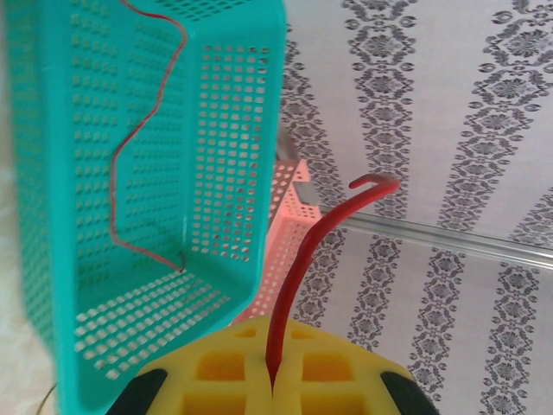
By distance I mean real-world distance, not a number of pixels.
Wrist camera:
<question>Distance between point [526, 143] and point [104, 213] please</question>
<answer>51.0 centimetres</answer>
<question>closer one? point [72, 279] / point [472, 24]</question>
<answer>point [72, 279]</answer>
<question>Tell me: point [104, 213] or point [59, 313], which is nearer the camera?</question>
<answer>point [59, 313]</answer>
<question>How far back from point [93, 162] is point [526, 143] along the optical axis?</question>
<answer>12.8 centimetres</answer>
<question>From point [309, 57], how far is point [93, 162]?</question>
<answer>27.7 centimetres</answer>
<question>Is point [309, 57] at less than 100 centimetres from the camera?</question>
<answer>yep</answer>
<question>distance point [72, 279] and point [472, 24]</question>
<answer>38.8 centimetres</answer>
